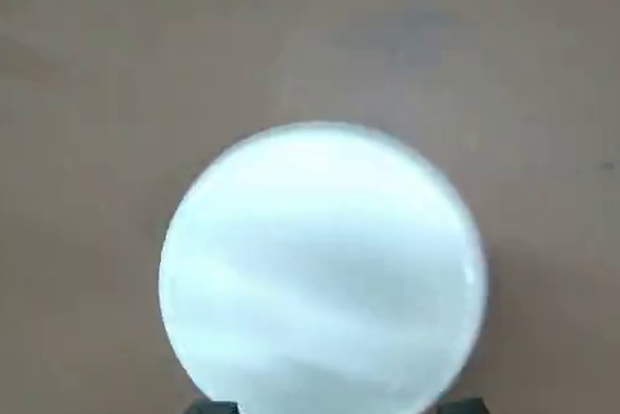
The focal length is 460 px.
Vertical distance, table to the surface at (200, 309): 2.6 cm
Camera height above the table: 25.5 cm
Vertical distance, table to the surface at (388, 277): 2.7 cm
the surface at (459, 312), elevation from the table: 2.6 cm
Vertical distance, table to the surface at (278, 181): 2.7 cm
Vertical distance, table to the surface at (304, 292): 2.7 cm
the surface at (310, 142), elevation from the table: 2.6 cm
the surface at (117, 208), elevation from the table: 0.0 cm
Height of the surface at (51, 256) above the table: 0.0 cm
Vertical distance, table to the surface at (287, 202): 2.8 cm
